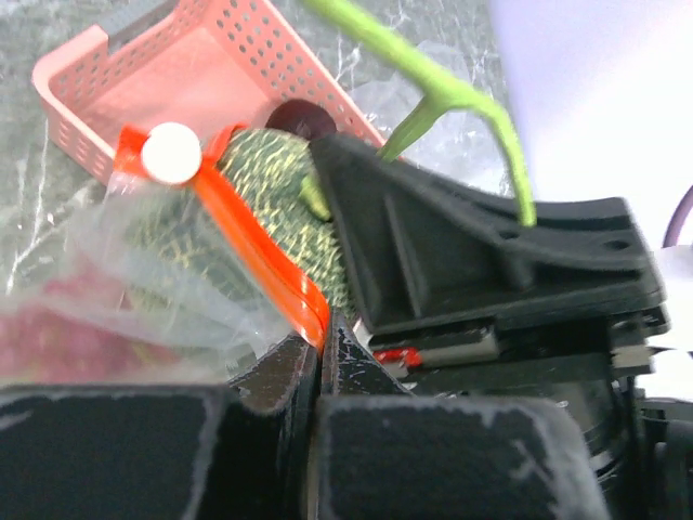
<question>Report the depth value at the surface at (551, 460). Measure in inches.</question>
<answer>1.2</answer>
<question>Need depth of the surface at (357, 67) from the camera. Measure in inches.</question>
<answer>21.7</answer>
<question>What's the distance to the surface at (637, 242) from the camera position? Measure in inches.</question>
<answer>5.1</answer>
